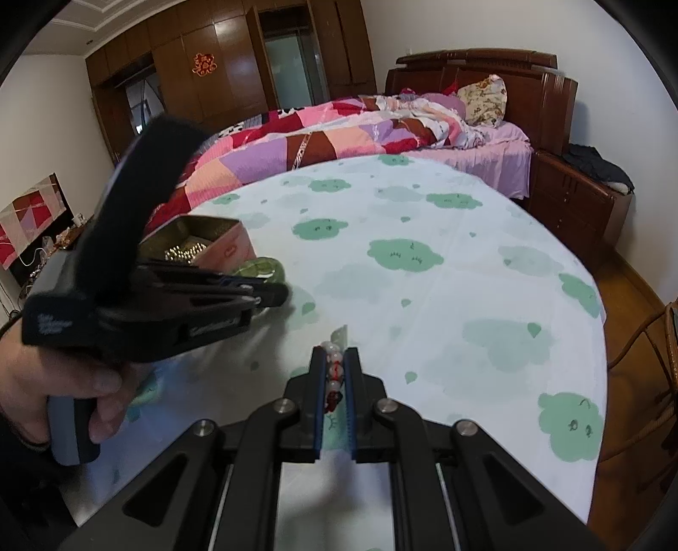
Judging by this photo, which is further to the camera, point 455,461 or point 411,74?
point 411,74

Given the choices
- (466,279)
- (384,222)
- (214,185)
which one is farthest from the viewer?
(214,185)

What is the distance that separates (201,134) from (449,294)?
191 mm

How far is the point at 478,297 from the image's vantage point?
0.595 ft

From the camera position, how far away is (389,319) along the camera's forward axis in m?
0.185

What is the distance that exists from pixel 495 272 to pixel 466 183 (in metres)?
0.187

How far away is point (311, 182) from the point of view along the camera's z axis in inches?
16.02

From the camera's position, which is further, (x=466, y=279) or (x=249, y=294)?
(x=466, y=279)

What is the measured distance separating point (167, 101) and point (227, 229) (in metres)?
3.371

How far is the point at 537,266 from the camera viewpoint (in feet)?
0.612

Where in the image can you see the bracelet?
(265,268)

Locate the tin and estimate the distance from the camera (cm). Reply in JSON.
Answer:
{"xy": [231, 248], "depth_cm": 24.3}

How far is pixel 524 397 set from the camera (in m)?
0.111

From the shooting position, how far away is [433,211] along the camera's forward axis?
0.927 feet

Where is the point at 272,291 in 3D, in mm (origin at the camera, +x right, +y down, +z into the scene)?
(-50, 11, 190)

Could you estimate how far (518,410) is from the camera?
10.7 centimetres

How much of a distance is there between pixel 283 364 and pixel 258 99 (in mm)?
3407

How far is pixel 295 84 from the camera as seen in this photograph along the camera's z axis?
10.247 ft

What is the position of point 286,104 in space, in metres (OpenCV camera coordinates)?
(-0.758, -2.581, 3.270)
